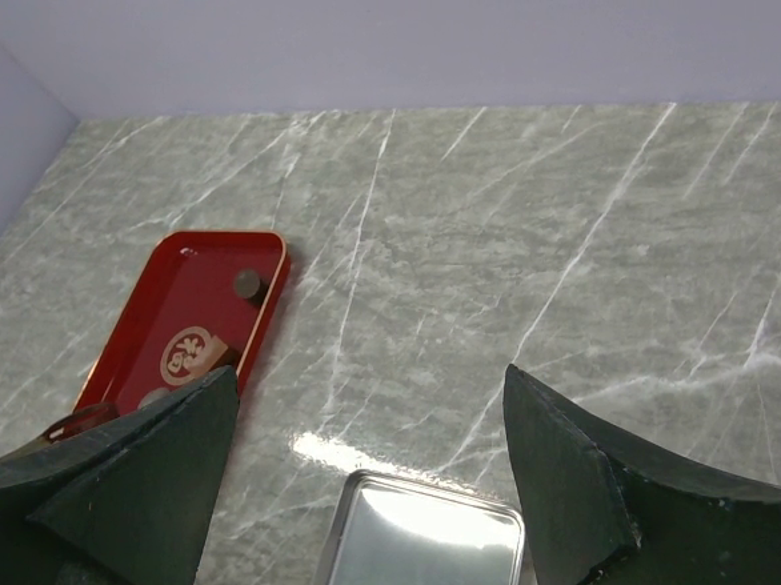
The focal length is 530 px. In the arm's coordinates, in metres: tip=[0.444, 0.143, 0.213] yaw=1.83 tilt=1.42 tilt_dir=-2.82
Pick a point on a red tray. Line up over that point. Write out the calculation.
Red tray: at (184, 304)
Where the gripper would land: (509, 506)
Gap right in the picture ≈ -0.282 m
Gap up in the picture ≈ 0.200 m
Picture right, in the arm's axes = (cos(yaw), sin(yaw)) = (cos(1.83), sin(1.83)) = (-0.256, 0.967)
Picture up, in the arm's axes = (-sin(yaw), cos(yaw)) = (-0.967, -0.256)
Move = gap right × picture right + gap up × picture up = -0.282 × (-0.256, 0.967) + 0.200 × (-0.967, -0.256) = (-0.121, -0.324) m
Target = tip + move = (0.444, 0.143) + (-0.121, -0.324) = (0.323, -0.181) m
Distance to move = √((-0.121)² + (-0.324)²) = 0.346 m
Lined up before moving (within 0.02 m)? 0.346 ≥ 0.02, so no
